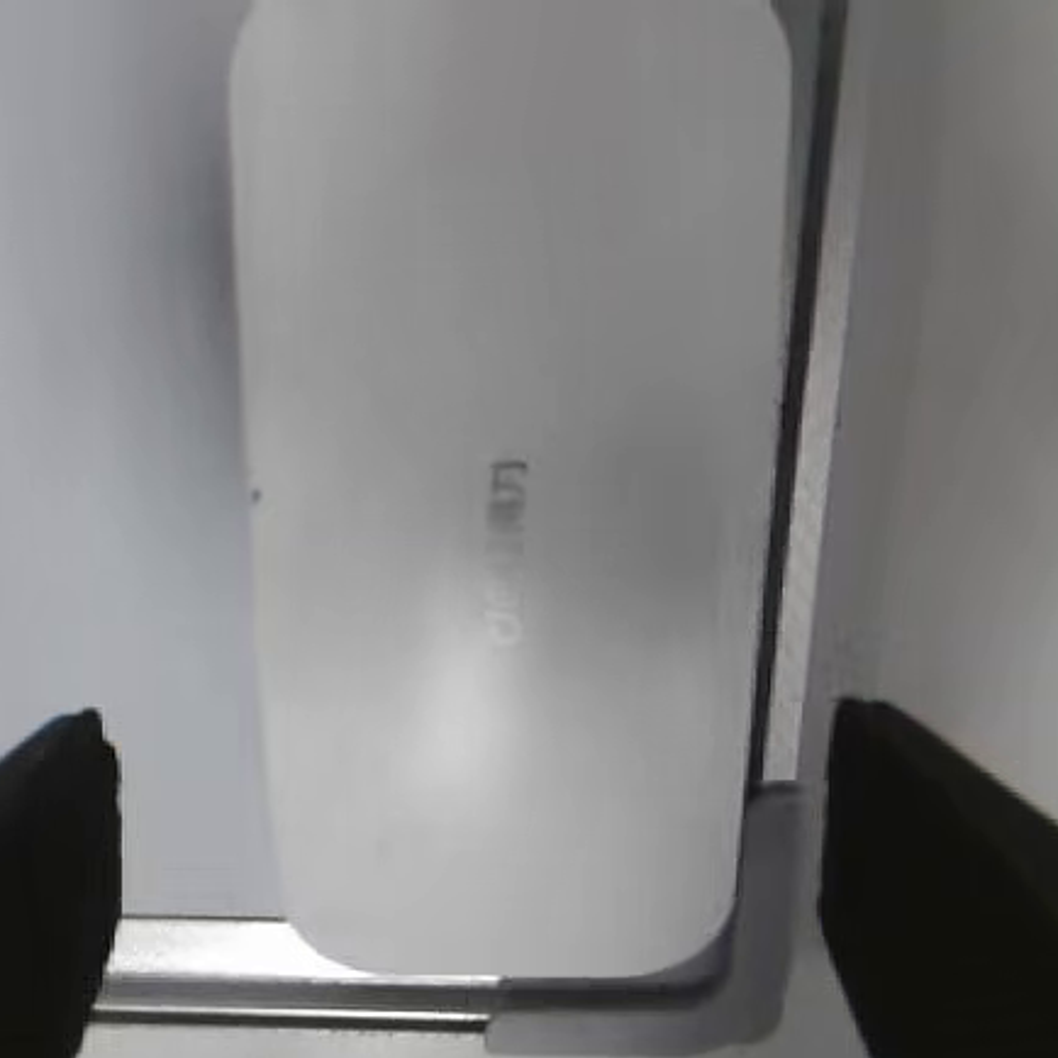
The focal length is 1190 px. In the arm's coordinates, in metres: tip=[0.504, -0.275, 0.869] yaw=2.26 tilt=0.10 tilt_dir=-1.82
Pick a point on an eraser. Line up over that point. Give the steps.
Eraser: pixel (513, 466)
Spot straight below the gripper: (477, 642)
Error right in the picture ≈ 0.004 m
Error up in the picture ≈ 0.022 m
Picture right, in the arm's axes = (cos(yaw), sin(yaw)) = (cos(2.26), sin(2.26)) = (-0.636, 0.772)
Picture up, in the arm's axes = (-sin(yaw), cos(yaw)) = (-0.772, -0.636)
Move = error right × picture right + error up × picture up = 0.004 × (-0.636, 0.772) + 0.022 × (-0.772, -0.636) = (-0.020, -0.011) m
New position = tip + move = (0.504, -0.275) + (-0.020, -0.011) = (0.484, -0.286) m
Distance to move = √((-0.020)² + (-0.011)²) = 0.023 m
Lined up before moving (within 0.02 m)? 0.023 ≥ 0.02, so no
